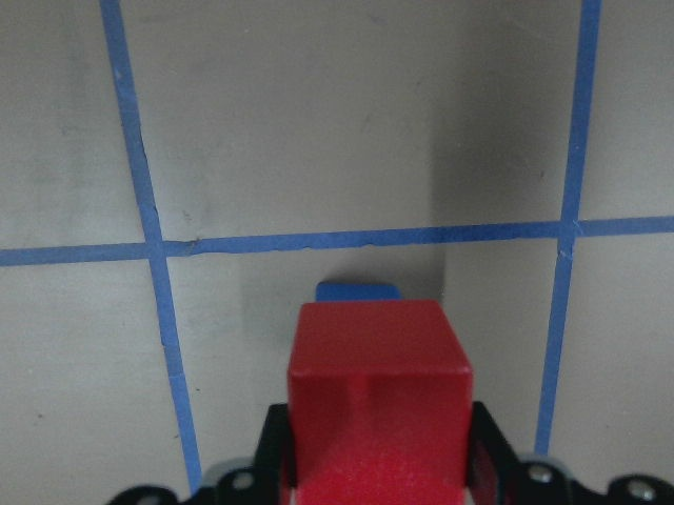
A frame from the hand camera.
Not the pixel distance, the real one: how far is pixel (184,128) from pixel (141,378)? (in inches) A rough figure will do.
6 inches
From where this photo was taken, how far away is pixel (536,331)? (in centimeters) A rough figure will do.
It's 30 centimeters away.
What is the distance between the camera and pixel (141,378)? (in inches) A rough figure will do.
Pixel (141,378) sits about 12 inches away.
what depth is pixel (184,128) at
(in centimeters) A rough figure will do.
It's about 26 centimeters away.
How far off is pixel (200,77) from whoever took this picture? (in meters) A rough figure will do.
The depth is 0.25 meters.
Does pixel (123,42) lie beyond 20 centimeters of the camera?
yes
